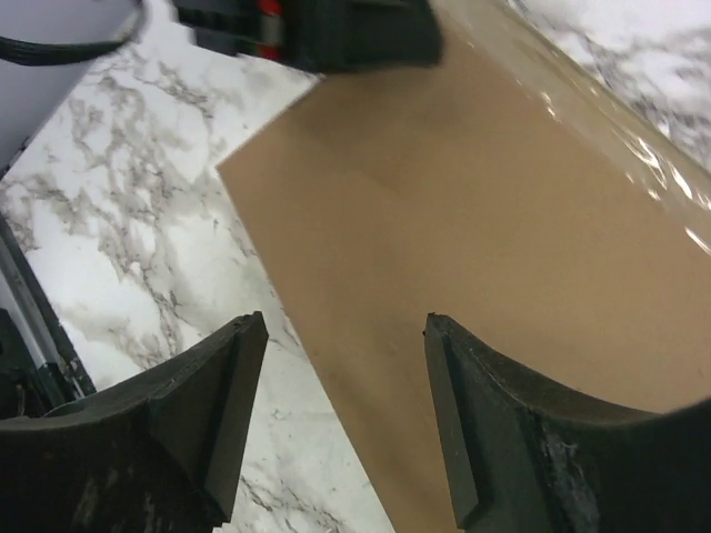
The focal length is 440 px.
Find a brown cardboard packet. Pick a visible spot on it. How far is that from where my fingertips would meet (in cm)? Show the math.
Where the fingertips would meet: at (341, 326), depth ≈ 14.9 cm
Brown cardboard packet: at (411, 193), depth ≈ 21.5 cm
Forward = object depth − fingertip depth = 21.5 − 14.9 = 6.6 cm
Right of the fingertips ≈ 3.2 cm
Down from the fingertips ≈ -5.7 cm
Distance = √(forward² + right² + down²) = √(6.6² + 3.2² + (-5.7)²) = 9.3 cm
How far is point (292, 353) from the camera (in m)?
0.294
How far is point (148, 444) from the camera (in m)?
0.074
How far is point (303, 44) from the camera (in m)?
0.148
